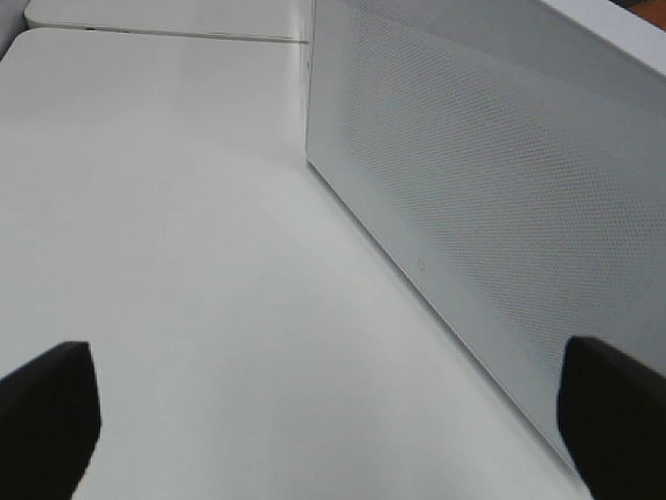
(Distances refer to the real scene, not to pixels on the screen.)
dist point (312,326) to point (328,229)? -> About 9.5 centimetres
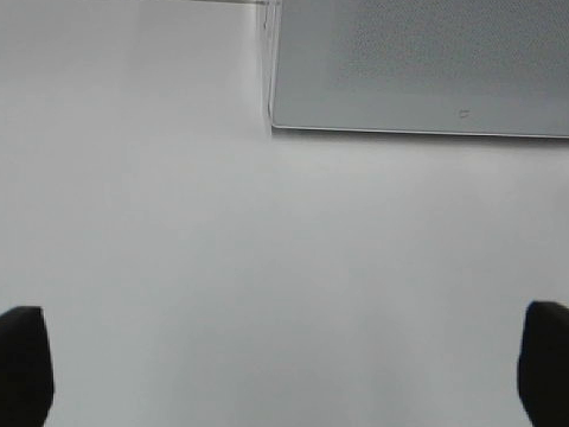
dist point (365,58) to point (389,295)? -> About 17.9 centimetres
